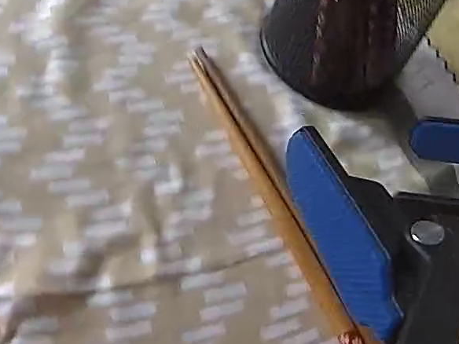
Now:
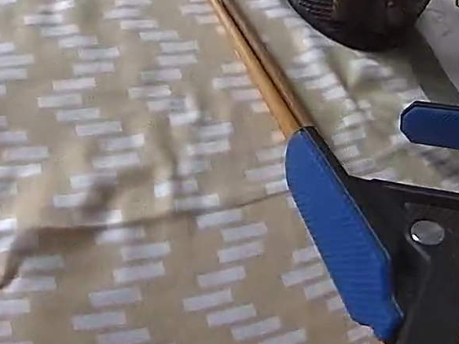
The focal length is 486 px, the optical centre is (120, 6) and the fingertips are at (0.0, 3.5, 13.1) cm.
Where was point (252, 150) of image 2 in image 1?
[233, 216]
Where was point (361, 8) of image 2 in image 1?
[340, 77]
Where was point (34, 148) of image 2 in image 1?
[28, 218]
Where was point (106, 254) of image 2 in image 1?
[97, 315]
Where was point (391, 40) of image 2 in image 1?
[370, 101]
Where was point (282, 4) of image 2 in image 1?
[264, 69]
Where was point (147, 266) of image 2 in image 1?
[135, 325]
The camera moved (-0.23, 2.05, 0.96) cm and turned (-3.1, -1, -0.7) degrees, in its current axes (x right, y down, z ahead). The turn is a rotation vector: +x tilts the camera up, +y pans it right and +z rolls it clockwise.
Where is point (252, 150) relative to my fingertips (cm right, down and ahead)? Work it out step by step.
Match in image 1: (233, 216)
Lens distortion: too large to triangulate
Estimated depth ~ 16.9 cm
Right of the camera ~ 4.9 cm
Down from the camera ~ 5.3 cm
From the fingertips = (right, down, depth) - fingertips = (4.9, 5.3, 16.9) - (0.0, 3.5, 13.1) = (4.9, 1.8, 3.8) cm
Between the fingers? no
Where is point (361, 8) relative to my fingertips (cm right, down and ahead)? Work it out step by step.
Match in image 1: (340, 77)
Lens distortion: too large to triangulate
Estimated depth ~ 19.8 cm
Right of the camera ~ 10.7 cm
Down from the camera ~ 0.1 cm
From the fingertips = (right, down, depth) - fingertips = (10.7, 0.1, 19.8) - (0.0, 3.5, 13.1) = (10.7, -3.4, 6.7) cm
Between the fingers? no
